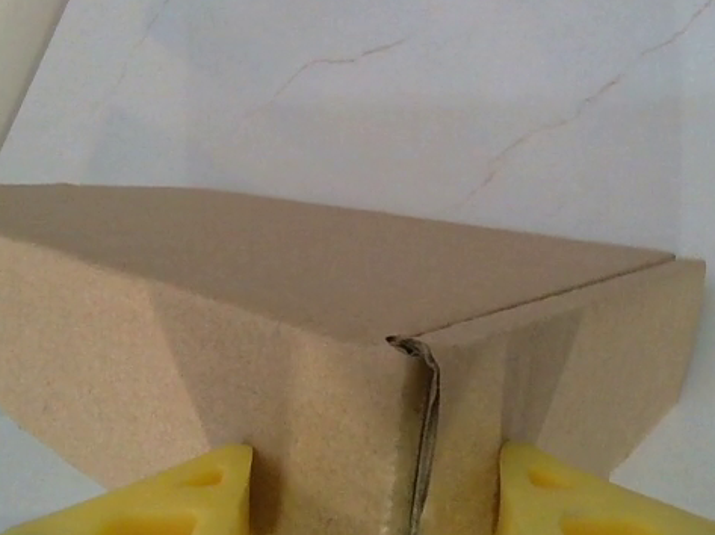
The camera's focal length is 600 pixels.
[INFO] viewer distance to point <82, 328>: 0.13m
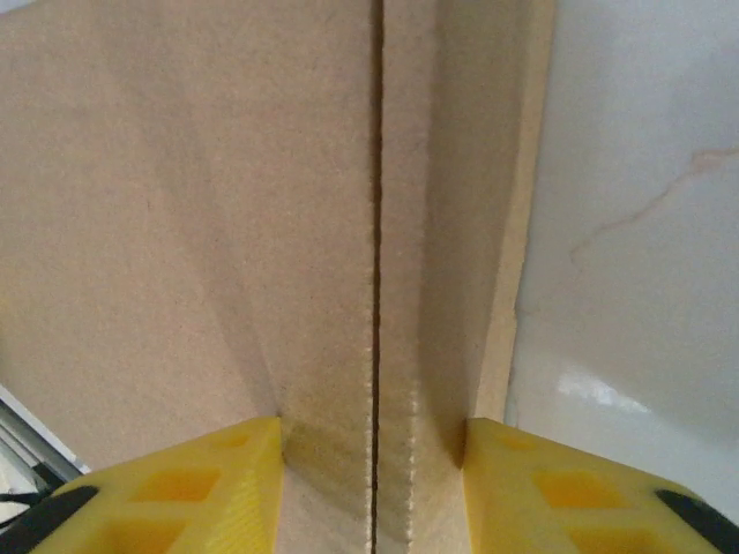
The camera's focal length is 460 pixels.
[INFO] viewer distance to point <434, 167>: 0.06m
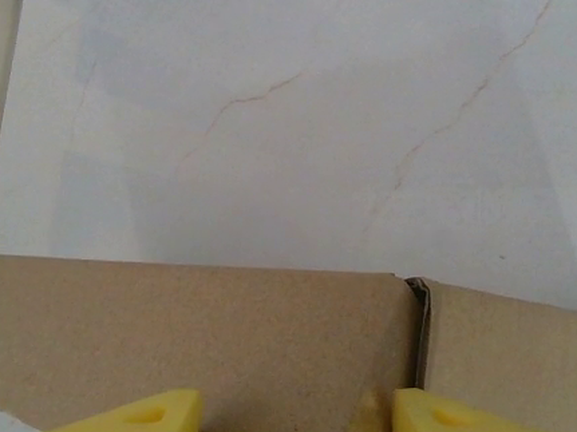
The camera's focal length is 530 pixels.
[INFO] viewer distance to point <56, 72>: 0.57m
